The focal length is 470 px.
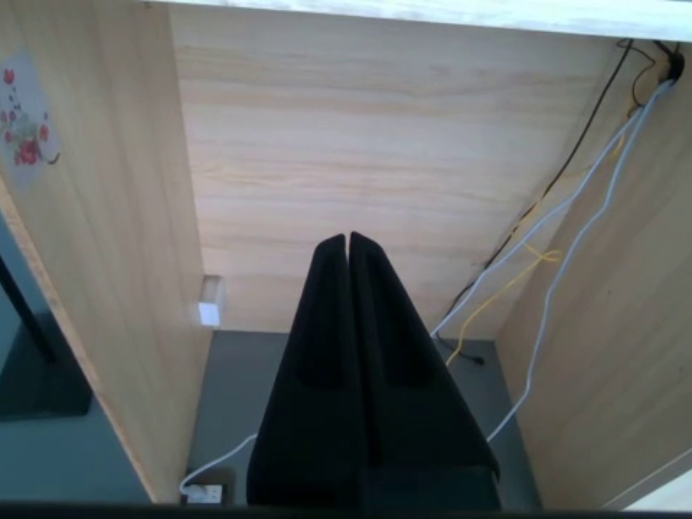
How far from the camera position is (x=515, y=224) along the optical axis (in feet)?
3.206

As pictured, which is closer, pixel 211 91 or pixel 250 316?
pixel 211 91

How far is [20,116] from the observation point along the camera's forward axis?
1.092 feet

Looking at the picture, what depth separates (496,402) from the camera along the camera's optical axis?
1118mm

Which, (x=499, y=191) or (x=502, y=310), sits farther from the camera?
(x=502, y=310)

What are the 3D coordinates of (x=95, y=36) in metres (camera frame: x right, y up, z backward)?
(-0.238, 0.212, -0.444)

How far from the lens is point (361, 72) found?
2.431 feet

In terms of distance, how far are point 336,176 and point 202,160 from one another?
9.34 inches

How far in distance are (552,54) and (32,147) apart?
2.332 ft

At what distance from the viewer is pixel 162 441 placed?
75.6 centimetres

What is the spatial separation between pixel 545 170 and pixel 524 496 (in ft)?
2.112

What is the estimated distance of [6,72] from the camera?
1.035ft

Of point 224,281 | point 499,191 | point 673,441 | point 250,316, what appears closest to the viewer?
point 673,441

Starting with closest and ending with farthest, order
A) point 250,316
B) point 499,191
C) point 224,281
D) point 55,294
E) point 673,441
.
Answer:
1. point 55,294
2. point 673,441
3. point 499,191
4. point 224,281
5. point 250,316

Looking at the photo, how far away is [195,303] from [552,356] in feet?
2.323

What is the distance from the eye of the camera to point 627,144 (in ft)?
2.649

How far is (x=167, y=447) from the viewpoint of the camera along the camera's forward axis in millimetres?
789

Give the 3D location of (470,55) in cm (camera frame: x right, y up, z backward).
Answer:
(18.6, 30.5, -73.9)

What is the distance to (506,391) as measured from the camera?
1132 millimetres

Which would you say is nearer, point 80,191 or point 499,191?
point 80,191

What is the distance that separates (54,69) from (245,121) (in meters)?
0.416

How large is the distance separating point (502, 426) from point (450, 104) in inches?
27.23

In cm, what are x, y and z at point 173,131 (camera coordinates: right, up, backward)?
(-26.0, 19.2, -71.2)
